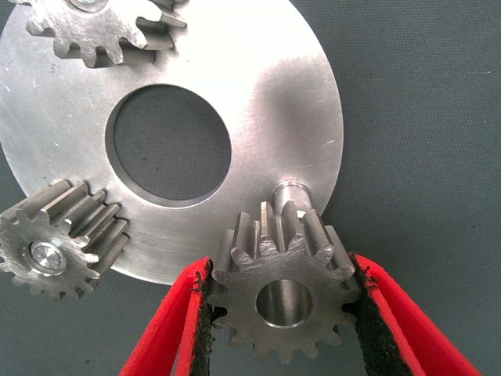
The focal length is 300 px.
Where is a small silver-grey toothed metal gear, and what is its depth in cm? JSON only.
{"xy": [61, 238], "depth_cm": 11.0}
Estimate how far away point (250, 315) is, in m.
0.083
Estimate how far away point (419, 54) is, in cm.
10.9
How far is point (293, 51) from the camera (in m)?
0.105
